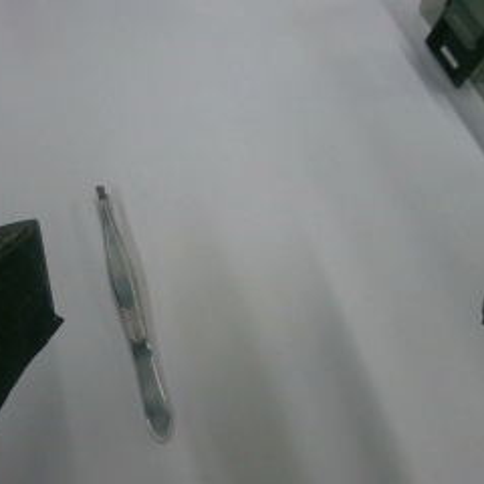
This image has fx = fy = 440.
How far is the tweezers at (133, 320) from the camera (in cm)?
15.7
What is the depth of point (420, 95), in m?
0.19
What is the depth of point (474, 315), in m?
0.15
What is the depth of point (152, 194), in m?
0.17
